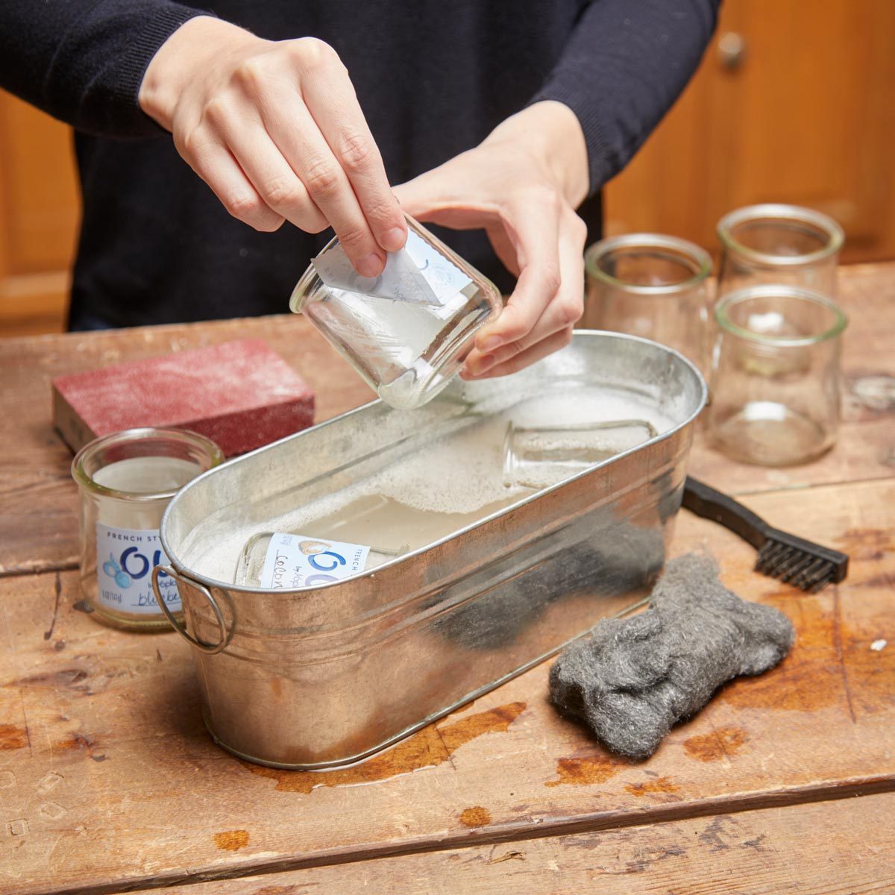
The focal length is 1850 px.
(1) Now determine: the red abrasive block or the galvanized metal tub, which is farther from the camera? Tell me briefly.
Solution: The red abrasive block, by depth.
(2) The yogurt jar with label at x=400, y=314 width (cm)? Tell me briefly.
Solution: Maybe 8.3 centimeters.
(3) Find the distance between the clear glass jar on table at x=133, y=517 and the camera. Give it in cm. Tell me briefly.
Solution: 88.7 centimeters or so.
